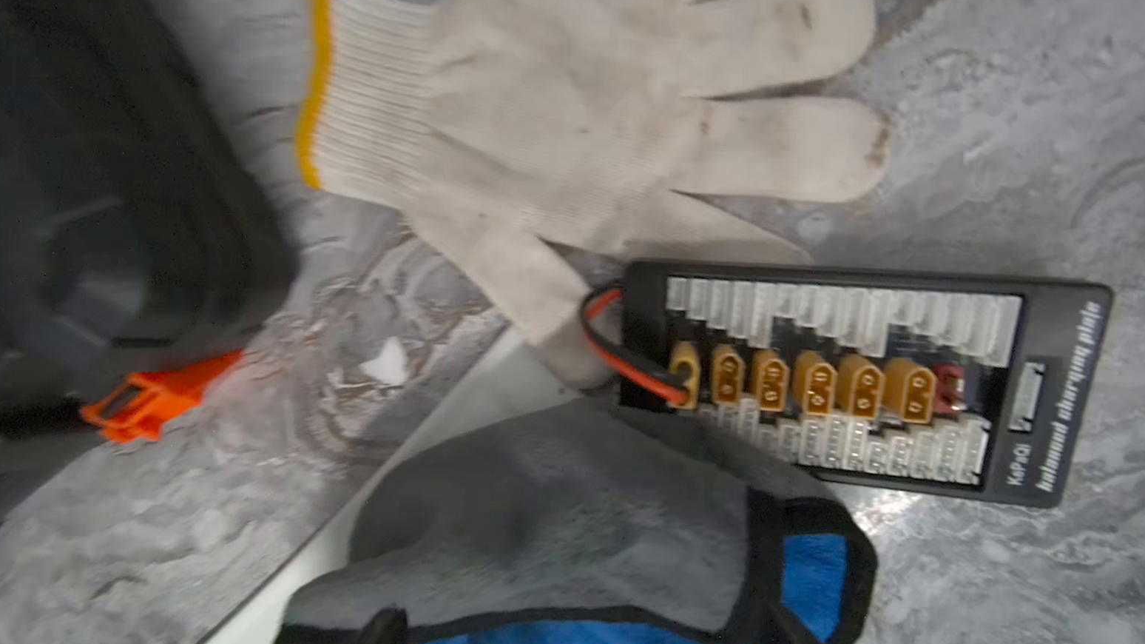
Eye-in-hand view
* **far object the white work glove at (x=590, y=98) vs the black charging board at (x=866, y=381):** white work glove
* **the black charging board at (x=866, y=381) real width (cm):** 6.6
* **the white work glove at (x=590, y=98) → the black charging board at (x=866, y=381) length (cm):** 13.4
